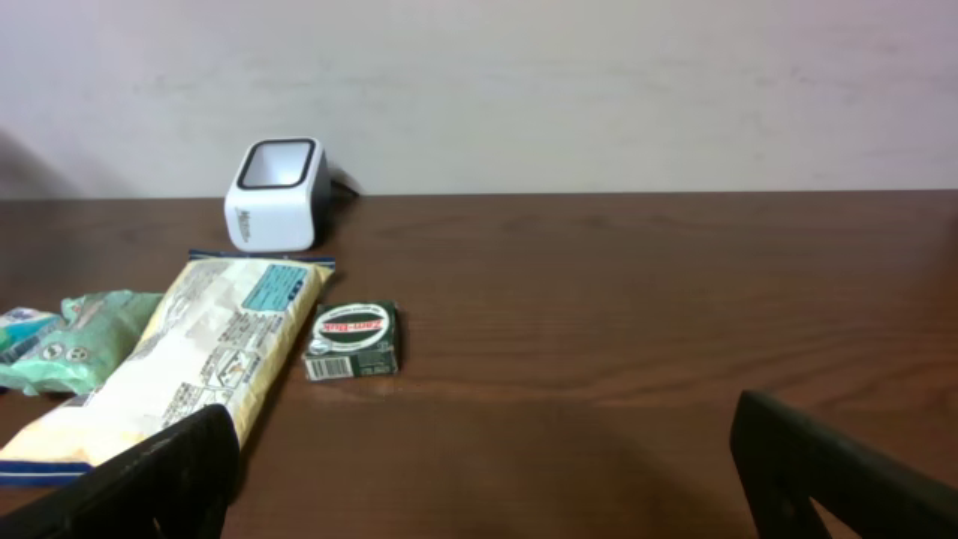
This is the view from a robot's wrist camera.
Query: In order to align with the pale green wipes pack located at (78, 354), should the arm translate left or right?
Result: Pretty sure it's left.
Query: Ignoring left-right and up-down, how far ahead of the fingers along the gripper's pointing direction is the pale green wipes pack located at (78, 354)?
Result: 7.8 in or so.
